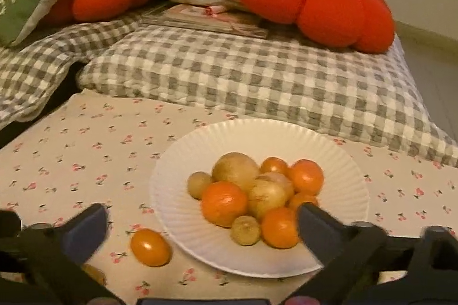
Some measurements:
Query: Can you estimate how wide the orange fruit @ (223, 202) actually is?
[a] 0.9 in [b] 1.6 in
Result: b
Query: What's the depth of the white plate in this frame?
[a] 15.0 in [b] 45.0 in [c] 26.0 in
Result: a
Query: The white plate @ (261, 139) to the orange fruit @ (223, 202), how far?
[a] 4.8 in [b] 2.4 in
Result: a
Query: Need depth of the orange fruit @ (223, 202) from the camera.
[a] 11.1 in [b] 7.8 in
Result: a
